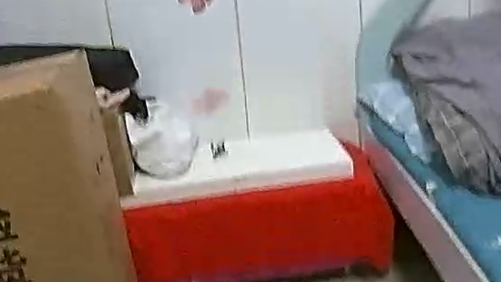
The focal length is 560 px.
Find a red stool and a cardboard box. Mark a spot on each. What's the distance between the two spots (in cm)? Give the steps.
Red stool: at (296, 231), depth ≈ 159.2 cm
Cardboard box: at (124, 149), depth ≈ 156.7 cm
Difference across the image ≈ 54.2 cm
Depth difference = 159.2 - 156.7 = 2.5 cm
Total distance = √(difference across the image² + depth difference²) = √(54.2² + 2.5²) = 54.3 cm
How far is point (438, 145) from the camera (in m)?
1.25
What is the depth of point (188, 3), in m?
1.64
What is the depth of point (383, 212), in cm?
155.9
